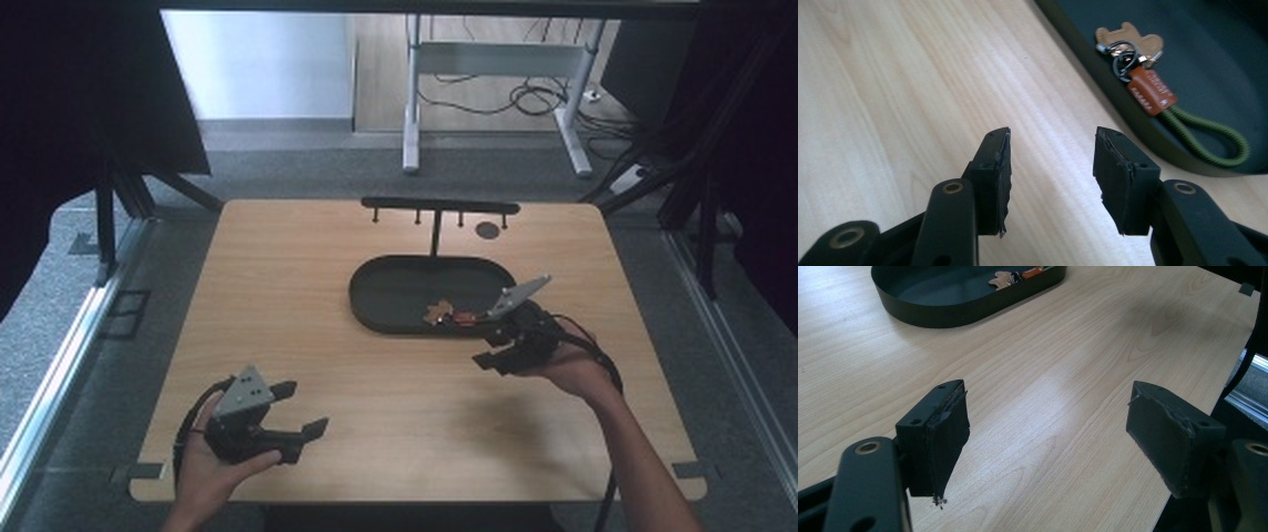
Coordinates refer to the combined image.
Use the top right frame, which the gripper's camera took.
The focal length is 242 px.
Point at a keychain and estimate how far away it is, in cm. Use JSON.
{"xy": [1144, 75], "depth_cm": 18.8}
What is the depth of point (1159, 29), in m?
0.214
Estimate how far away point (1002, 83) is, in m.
0.203
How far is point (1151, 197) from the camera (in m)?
0.071
